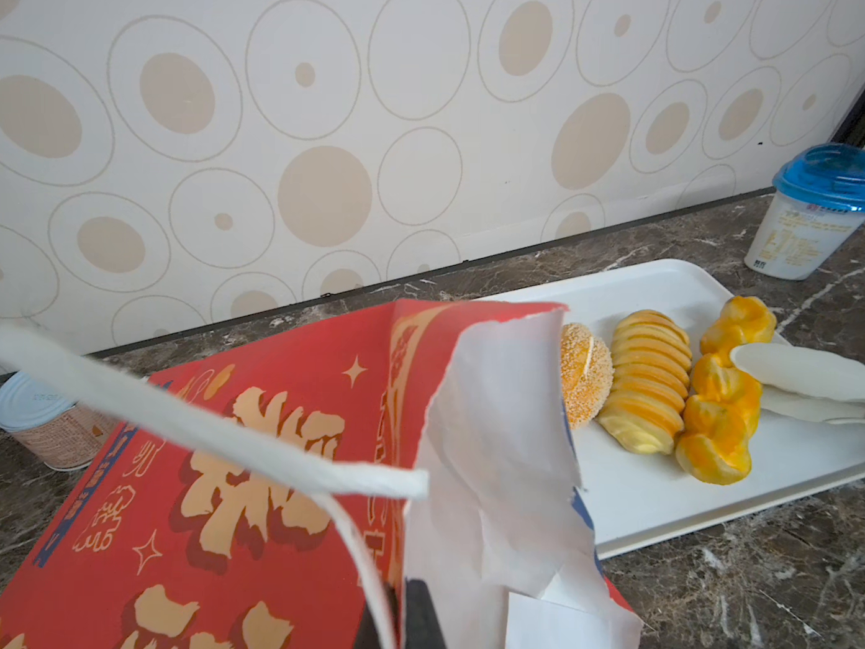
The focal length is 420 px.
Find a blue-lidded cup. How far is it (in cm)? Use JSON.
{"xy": [838, 184], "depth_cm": 40.7}
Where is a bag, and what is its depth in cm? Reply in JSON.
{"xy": [180, 619], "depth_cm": 13.8}
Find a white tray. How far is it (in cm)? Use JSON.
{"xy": [647, 502], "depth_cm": 32.2}
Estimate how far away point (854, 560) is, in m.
0.29
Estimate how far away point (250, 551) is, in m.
0.14
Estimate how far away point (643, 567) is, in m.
0.30
